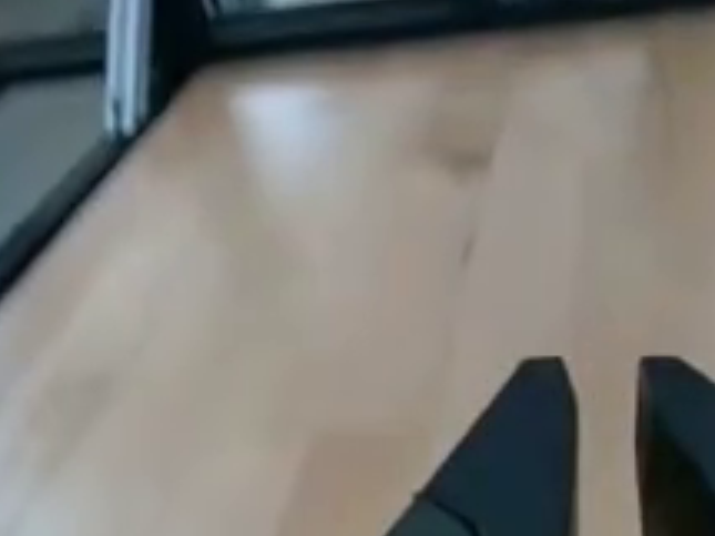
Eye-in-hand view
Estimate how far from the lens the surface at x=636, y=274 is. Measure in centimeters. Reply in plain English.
Roughly 44.7 centimetres from the viewpoint.
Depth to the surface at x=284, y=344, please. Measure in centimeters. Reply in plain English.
Roughly 46.1 centimetres.
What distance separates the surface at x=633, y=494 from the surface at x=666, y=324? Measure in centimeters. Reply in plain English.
9.4 centimetres or so.
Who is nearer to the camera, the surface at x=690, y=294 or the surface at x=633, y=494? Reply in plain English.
The surface at x=633, y=494 is the nearer one.
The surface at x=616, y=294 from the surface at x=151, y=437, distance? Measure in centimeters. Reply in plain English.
approx 19.1 centimetres
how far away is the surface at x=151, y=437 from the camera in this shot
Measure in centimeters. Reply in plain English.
Maybe 42.6 centimetres.
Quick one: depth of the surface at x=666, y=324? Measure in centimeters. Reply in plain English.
Estimated at 41.2 centimetres.
